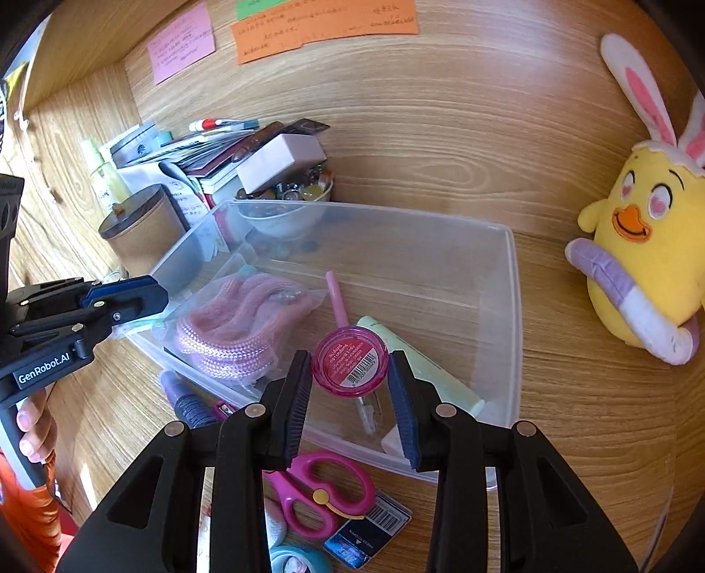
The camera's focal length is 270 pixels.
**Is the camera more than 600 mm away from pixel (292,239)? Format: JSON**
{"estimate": false}

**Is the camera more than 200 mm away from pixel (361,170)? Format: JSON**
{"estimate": true}

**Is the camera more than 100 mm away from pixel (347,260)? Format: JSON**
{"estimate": true}

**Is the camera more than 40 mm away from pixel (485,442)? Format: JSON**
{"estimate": true}

